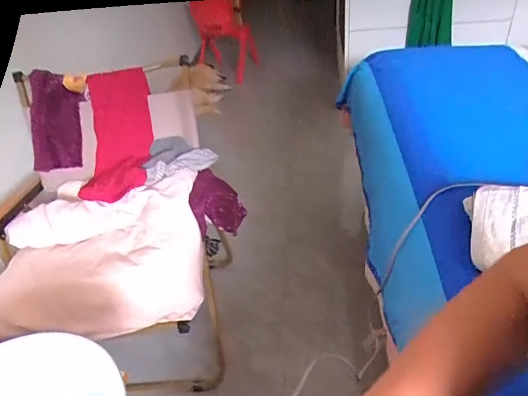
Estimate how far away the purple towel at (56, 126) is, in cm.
112.1
